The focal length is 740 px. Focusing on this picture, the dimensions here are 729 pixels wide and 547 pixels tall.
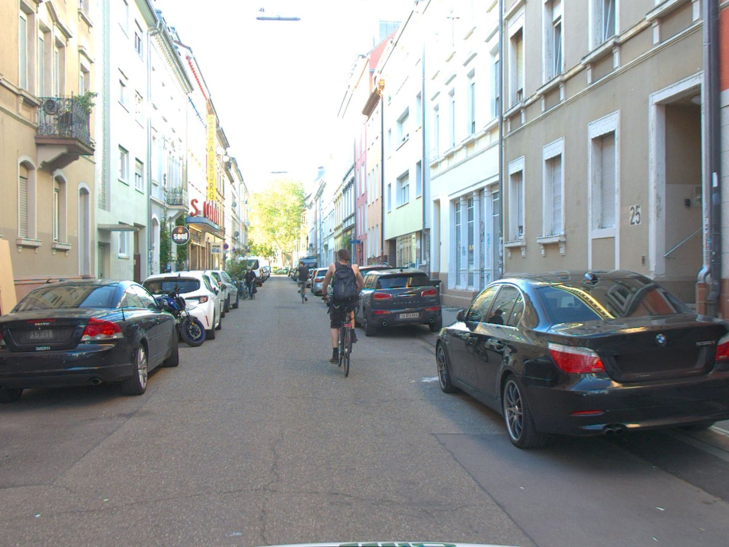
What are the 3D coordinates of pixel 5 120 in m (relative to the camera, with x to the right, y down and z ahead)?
(-7.61, -3.09, 15.53)

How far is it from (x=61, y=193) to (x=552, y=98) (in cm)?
1326

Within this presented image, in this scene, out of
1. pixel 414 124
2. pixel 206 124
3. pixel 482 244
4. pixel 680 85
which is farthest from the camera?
pixel 206 124

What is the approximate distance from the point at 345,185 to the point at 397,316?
5221 centimetres

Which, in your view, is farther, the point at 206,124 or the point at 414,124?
the point at 206,124

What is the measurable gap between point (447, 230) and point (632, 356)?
21060mm

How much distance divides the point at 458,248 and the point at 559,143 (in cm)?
1047

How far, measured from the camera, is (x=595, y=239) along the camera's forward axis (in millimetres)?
14201

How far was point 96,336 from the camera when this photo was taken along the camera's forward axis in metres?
8.30

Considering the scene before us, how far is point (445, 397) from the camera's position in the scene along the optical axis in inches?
351

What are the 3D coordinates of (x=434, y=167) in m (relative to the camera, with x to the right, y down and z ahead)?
(2.72, -3.94, 28.67)

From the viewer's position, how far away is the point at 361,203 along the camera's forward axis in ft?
178

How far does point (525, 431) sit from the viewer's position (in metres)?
6.54

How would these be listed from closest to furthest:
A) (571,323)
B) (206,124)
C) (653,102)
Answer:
(571,323) < (653,102) < (206,124)

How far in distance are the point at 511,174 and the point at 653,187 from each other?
7479 mm

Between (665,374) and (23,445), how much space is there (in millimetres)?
5478

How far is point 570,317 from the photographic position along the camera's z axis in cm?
617

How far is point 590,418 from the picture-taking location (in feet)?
18.5

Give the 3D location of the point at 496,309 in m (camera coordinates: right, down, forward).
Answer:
(1.39, 0.36, 7.71)

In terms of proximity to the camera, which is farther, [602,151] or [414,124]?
[414,124]

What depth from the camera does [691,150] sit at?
1189 centimetres

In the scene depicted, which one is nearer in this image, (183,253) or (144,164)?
(144,164)

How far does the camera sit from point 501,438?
6.83 meters
